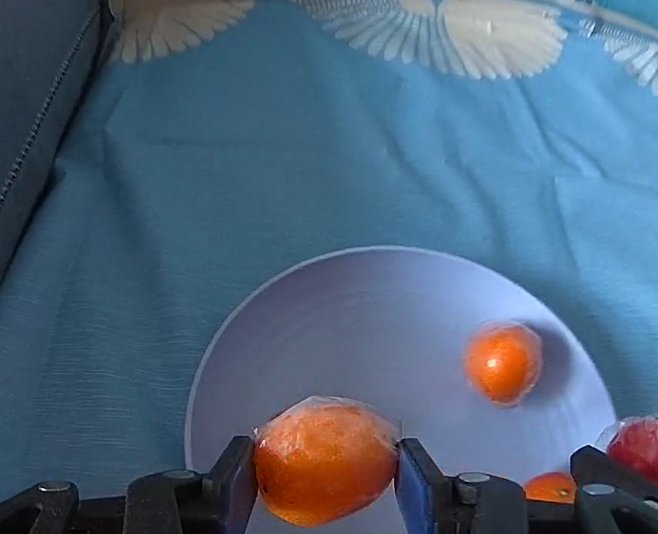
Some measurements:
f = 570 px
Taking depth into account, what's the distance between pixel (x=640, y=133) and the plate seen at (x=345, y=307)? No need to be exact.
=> 33 cm
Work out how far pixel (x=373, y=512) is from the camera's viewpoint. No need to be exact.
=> 23 cm
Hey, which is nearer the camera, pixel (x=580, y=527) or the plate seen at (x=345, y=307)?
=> pixel (x=580, y=527)
